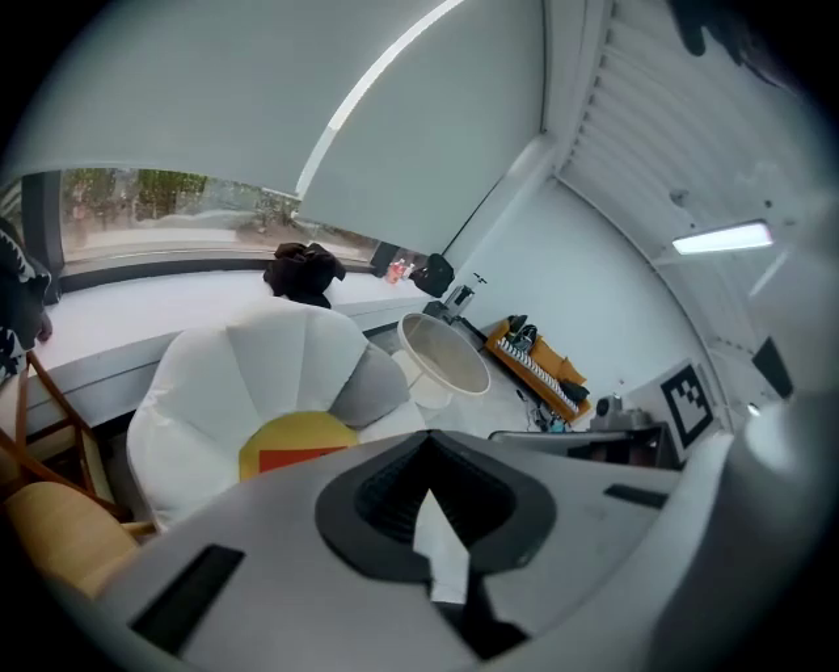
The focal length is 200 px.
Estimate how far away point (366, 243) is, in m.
1.29
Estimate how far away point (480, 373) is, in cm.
110.8
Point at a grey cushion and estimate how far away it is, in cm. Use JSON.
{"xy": [374, 390], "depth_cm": 68.5}
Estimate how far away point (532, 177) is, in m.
1.64
